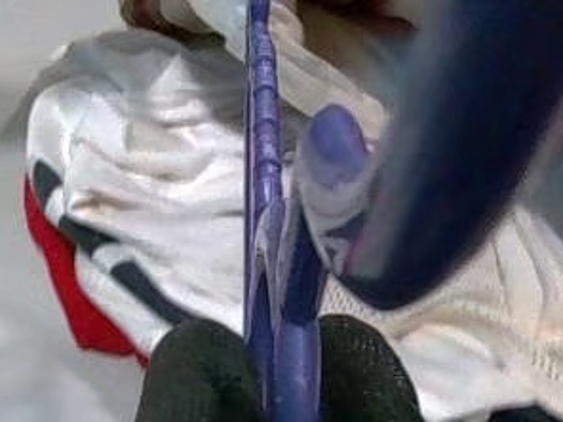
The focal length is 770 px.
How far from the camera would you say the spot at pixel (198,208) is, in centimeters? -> 28.3 centimeters
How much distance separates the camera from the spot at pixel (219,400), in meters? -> 0.067 meters
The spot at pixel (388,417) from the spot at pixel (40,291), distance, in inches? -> 10.0 inches
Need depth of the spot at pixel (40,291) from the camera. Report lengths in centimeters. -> 29.8 centimeters
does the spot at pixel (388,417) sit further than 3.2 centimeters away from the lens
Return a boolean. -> true
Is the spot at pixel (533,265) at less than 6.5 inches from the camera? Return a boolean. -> false
